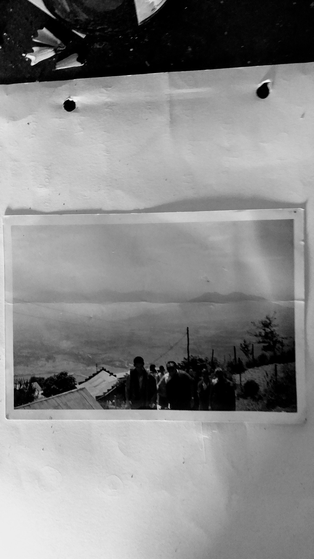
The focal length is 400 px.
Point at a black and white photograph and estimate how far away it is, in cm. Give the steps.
Position in the image: (154, 315)
Endpoints: (6, 317), (301, 315)
Size in the image = √((301 - 6)² + (317 - 315)²) = 295 px
Actual size ≈ 12.2 cm
Distance from the camera = focal length · actual size / size in the image = 400 · 12.2 / 295 = 16.5 cm
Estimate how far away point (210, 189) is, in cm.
16.7
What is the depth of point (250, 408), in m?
0.165
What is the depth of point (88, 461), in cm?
17.0
